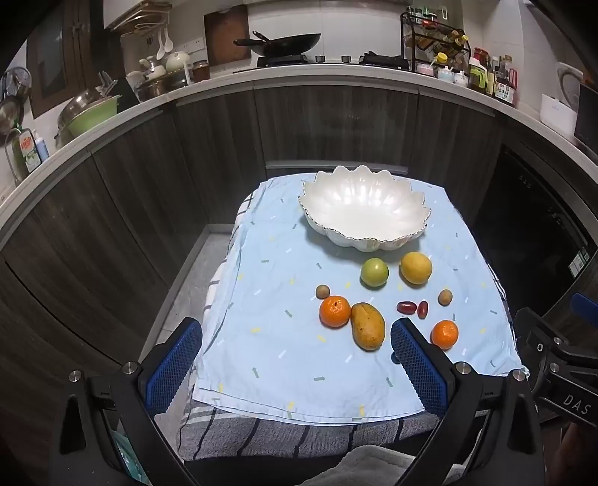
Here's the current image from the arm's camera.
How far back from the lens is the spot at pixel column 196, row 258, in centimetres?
111.8 centimetres
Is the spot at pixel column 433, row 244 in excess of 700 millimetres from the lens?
no
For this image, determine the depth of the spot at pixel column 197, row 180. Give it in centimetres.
98.7 centimetres
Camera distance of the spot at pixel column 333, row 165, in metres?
0.852 metres
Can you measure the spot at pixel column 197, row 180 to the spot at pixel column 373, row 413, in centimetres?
109.7 centimetres
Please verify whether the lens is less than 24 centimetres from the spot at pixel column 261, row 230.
no
